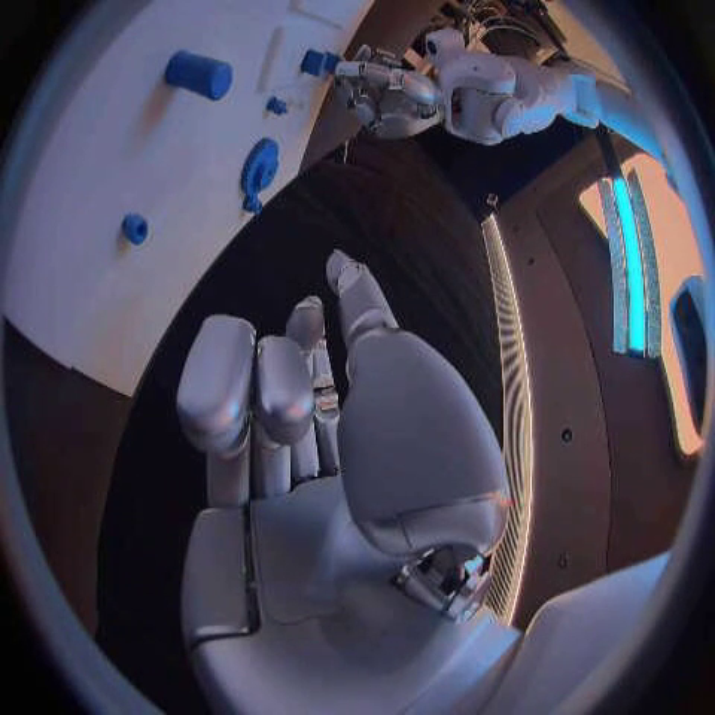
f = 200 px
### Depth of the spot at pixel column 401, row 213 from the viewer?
About 1.12 m.

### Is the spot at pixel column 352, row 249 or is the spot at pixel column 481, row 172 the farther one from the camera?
The spot at pixel column 481, row 172.

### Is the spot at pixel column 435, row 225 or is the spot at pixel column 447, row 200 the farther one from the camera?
The spot at pixel column 447, row 200.

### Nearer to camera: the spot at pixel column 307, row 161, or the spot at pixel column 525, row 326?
The spot at pixel column 307, row 161.

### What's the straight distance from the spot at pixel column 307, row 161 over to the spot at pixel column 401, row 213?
About 0.97 m.

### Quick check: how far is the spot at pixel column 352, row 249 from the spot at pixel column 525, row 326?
About 1.64 m.

